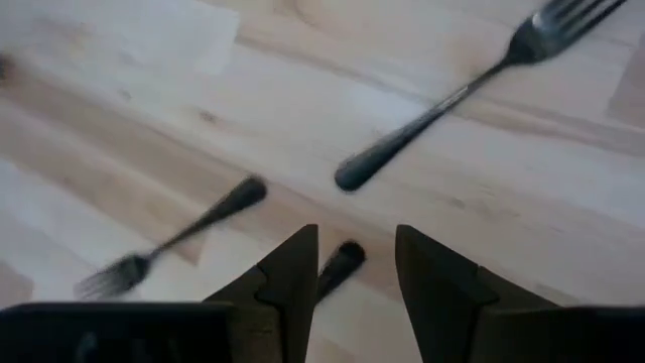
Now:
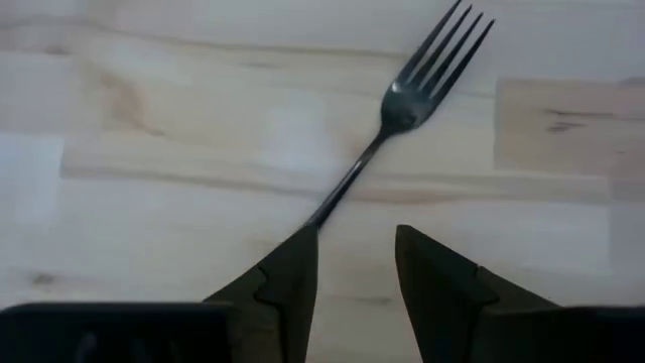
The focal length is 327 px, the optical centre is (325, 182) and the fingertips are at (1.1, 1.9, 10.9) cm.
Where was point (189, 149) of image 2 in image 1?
[334, 42]
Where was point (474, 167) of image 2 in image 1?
[586, 109]
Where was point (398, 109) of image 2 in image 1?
[529, 40]
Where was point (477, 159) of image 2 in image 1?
[592, 103]
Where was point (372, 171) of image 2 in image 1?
[481, 94]
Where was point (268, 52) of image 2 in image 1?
out of view
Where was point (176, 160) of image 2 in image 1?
[322, 49]
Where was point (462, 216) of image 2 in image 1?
[554, 151]
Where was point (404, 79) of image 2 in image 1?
[547, 12]
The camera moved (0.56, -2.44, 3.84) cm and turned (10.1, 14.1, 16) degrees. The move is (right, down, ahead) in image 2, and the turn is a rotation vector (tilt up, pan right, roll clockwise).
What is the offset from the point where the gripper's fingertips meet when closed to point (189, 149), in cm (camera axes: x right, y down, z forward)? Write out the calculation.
Match in image 1: (334, 42)
Lens distortion: small
Corrected for the turn = (334, 42) rotated by (-10.1, -14.1, -16) degrees = (224, 116)
Disparity in x = 224 - 189 = 35 px
Pixels from centre = 224 - 325 = -101 px
Depth = (focal length · move right - pixels from centre · move ahead) / disparity = (327 · 0.56 - (-101) · 3.84) / 35 = (183.12 - (-387.84)) / 35 = 570.96 / 35 = 16.3 cm
Right of the camera = (x - centre x) · depth / focal length = (189 - 325) · 16.3 / 327 = -6.8 cm
Down from the camera = (y - centre y) · depth / focal length = (149 - 182) · 16.3 / 327 = -1.6 cm
Offset = (right, down, depth) - fingertips = (-6.8, -1.6, 16.3) - (1.1, 1.9, 10.9) = (-7.9, -3.5, 5.4) cm
Between the fingers? no
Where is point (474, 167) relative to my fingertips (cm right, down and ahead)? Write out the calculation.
Match in image 1: (586, 109)
Lens distortion: small
Corrected for the turn = (586, 109) rotated by (-10.1, -14.1, -16) degrees = (452, 126)
Disparity in y = 126 - 167 = -41 px
Pixels from centre = 126 - 182 = -56 px
Depth = (focal length · move down - pixels from centre · move ahead) / disparity = (327 · (-2.44) - (-56) · 3.84) / (-41) = (-797.88 - (-215.04)) / (-41) = -582.84 / (-41) = 14.2 cm
Right of the camera = (x - centre x) · depth / focal length = (474 - 325) · 14.2 / 327 = 6.5 cm
Down from the camera = (y - centre y) · depth / focal length = (167 - 182) · 14.2 / 327 = -0.7 cm
Offset = (right, down, depth) - fingertips = (6.5, -0.7, 14.2) - (1.1, 1.9, 10.9) = (5.4, -2.6, 3.3) cm
Between the fingers? no
